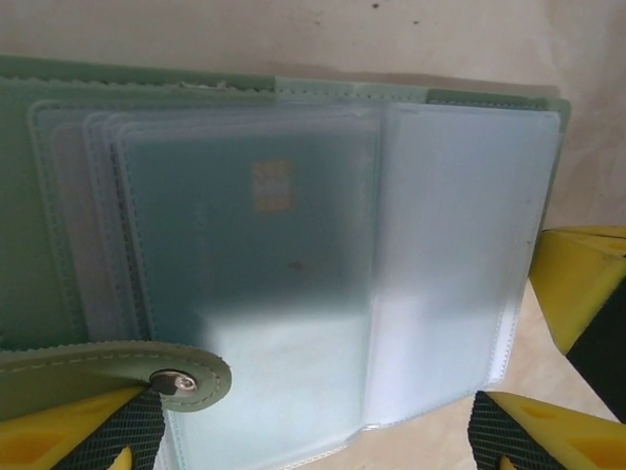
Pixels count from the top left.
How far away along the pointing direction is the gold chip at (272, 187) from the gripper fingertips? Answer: About 0.017 m.
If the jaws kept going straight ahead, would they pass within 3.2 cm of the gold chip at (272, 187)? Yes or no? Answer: No
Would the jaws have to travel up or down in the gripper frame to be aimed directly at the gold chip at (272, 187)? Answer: Up.
